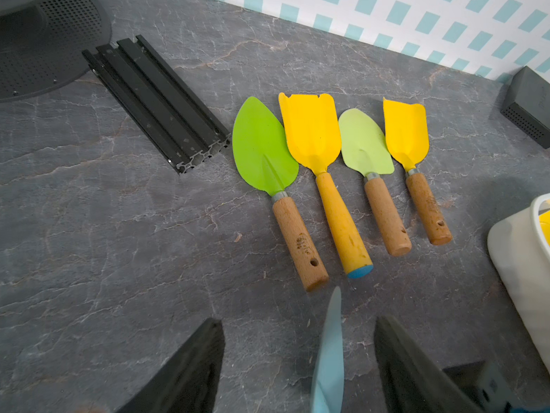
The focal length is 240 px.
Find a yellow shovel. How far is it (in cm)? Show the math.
Position in the image: (403, 116)
Edges: (400, 103), (430, 242)
Apparent span = sqrt((430 - 400)**2 + (242 - 103)**2) = 142 px
True span ~ 17.9 cm
Depth = focal length * true span / apparent span = 240 * 17.9 / 142 = 30.3 cm
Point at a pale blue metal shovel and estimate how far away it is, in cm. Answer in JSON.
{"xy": [328, 373], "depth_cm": 17.4}
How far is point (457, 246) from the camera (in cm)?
28.1
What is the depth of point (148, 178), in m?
0.216
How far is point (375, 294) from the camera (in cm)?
22.9
